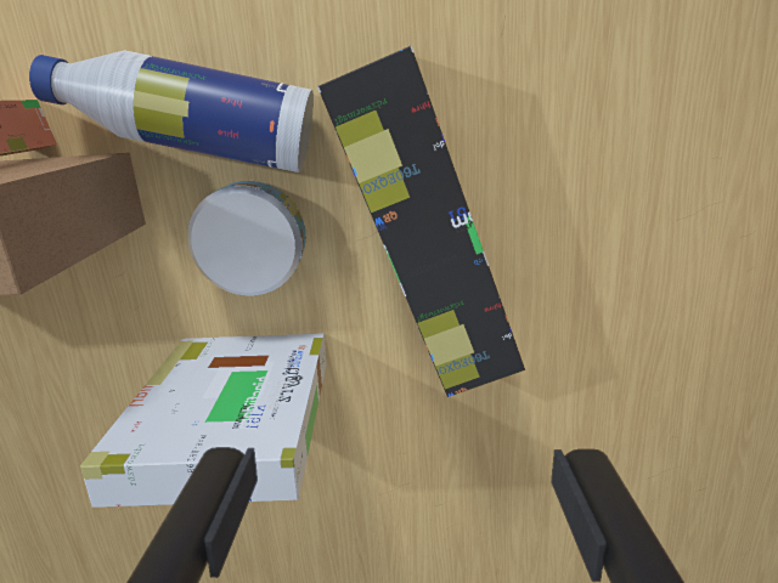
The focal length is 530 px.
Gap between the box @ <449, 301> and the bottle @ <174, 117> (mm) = 10
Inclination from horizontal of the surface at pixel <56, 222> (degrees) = 90
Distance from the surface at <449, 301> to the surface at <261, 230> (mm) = 148
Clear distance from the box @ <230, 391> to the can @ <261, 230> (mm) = 49
